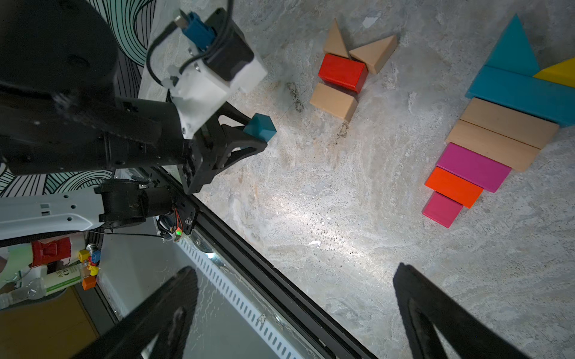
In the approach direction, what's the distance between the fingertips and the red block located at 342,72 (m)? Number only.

0.247

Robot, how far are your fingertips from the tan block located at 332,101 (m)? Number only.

0.245

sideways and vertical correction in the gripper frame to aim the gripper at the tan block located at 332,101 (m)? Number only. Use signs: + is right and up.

0.053, 0.051

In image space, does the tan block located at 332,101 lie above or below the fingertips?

above

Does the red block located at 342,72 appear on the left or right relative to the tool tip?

right

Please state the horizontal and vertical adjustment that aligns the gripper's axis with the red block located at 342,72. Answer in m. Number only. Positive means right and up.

0.066, 0.084

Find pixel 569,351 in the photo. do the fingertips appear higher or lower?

higher

